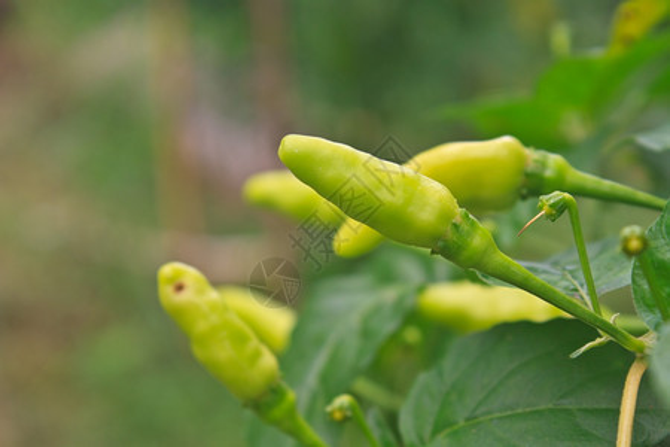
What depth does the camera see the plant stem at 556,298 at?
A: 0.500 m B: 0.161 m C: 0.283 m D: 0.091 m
B
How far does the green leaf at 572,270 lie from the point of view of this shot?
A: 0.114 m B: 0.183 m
B
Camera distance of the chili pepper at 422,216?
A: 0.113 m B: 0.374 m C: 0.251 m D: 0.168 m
D
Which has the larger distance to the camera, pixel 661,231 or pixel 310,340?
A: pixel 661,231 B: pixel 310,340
B
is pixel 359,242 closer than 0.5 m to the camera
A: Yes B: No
A
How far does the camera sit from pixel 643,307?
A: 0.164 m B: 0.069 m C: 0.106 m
A
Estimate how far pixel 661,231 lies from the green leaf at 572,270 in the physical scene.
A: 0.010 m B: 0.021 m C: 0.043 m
B
